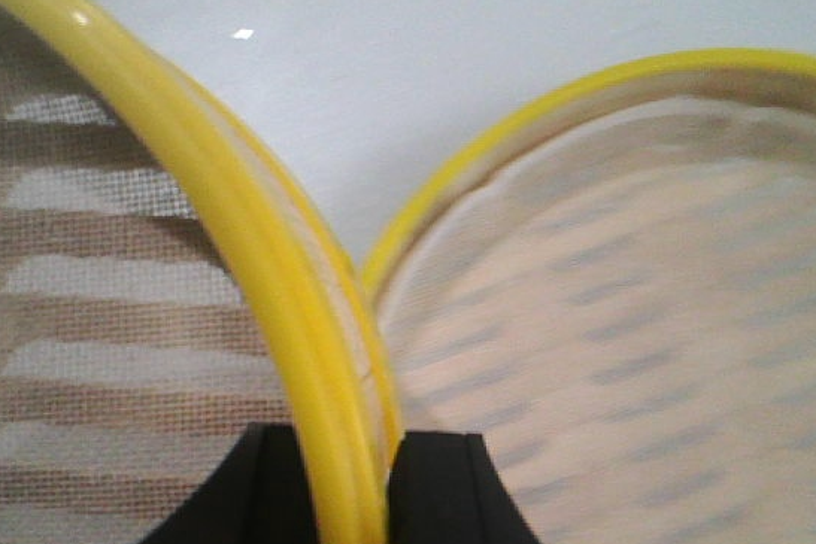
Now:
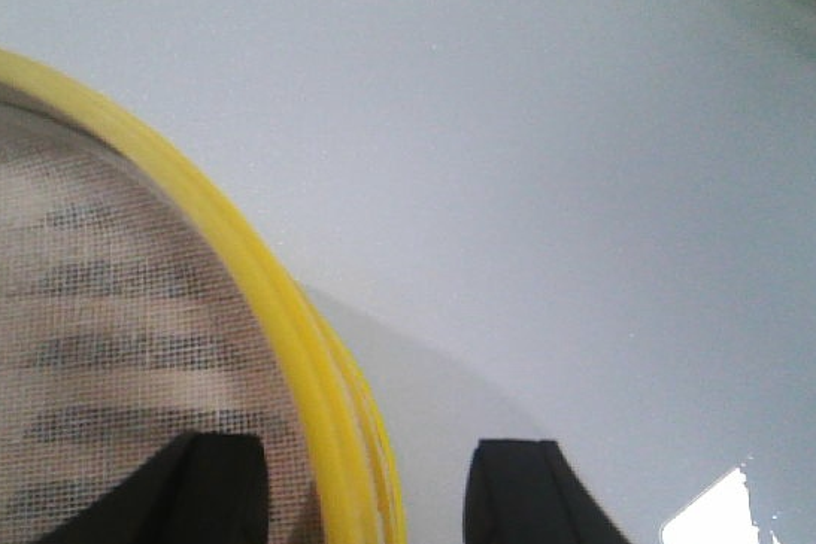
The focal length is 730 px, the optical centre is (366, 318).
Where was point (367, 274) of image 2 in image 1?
out of view
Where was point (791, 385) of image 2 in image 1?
out of view
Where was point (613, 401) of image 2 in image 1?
out of view
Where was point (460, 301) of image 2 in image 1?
out of view
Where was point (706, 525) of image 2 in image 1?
out of view
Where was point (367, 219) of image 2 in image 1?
out of view
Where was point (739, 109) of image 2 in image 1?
out of view
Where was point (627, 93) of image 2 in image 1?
out of view
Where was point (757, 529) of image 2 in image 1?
out of view
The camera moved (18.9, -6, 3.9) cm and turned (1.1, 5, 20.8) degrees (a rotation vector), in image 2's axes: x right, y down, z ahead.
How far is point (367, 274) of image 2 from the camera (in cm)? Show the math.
In image 1: out of view, so can't triangulate
Depth by eye ≈ 24.5 cm
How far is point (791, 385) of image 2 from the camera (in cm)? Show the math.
In image 1: out of view, so can't triangulate
Depth by eye ≈ 22.9 cm
